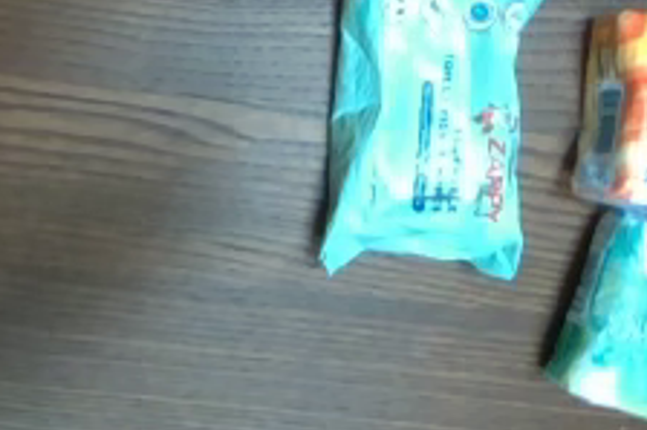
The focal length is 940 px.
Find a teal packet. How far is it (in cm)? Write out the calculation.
Position in the image: (443, 1)
Edge pixels: (334, 102), (518, 124)
Apparent size = sqrt((518 - 334)**2 + (124 - 102)**2) = 185 px
Real size ~ 7.0 cm
Depth = focal length * real size / apparent size = 940 * 7.0 / 185 = 35.6 cm
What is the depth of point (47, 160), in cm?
36.4
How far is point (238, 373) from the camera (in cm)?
37.8
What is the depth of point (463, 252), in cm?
36.5
